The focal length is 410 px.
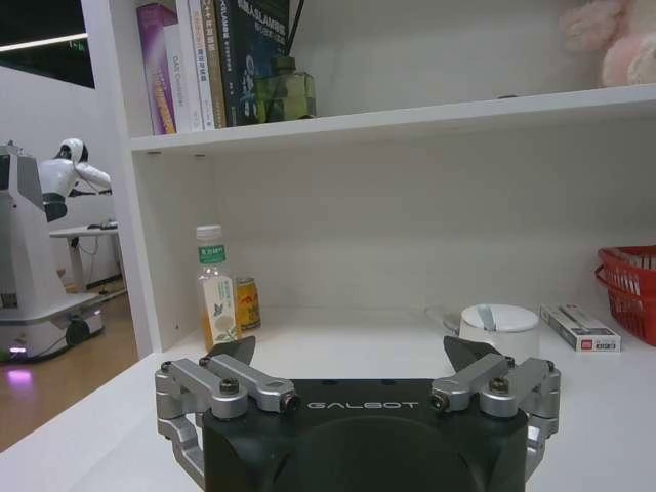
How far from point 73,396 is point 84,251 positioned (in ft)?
7.64

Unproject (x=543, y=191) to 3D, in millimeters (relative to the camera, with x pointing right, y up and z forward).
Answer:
(377, 103, 702)

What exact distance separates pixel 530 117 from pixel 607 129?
0.781 feet

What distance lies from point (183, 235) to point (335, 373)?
1.244 feet

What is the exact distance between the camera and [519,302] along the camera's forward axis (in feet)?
2.45

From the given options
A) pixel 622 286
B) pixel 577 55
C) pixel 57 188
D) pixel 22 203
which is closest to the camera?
pixel 622 286

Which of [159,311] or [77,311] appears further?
[77,311]

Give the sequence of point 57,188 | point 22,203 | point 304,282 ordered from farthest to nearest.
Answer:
point 57,188
point 22,203
point 304,282

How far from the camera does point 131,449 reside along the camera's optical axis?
1.315 feet

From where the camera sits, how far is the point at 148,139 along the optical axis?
0.59 meters

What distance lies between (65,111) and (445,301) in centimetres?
451.4

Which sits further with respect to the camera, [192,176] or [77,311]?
[77,311]

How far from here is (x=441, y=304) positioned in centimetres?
77.9

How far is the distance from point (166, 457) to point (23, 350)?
272.4 centimetres

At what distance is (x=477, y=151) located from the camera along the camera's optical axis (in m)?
0.71

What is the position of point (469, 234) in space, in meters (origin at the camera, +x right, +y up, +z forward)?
(0.261, 0.029, 0.743)

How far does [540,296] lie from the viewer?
2.411 ft

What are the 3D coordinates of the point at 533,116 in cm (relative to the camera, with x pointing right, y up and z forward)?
(26.6, 17.3, 52.0)

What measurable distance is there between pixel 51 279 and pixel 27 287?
150 millimetres

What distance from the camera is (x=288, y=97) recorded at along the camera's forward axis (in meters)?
0.65

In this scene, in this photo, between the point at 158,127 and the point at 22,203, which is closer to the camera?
the point at 158,127

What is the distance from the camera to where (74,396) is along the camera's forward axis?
80.25 inches

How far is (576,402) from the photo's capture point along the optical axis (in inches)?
17.66
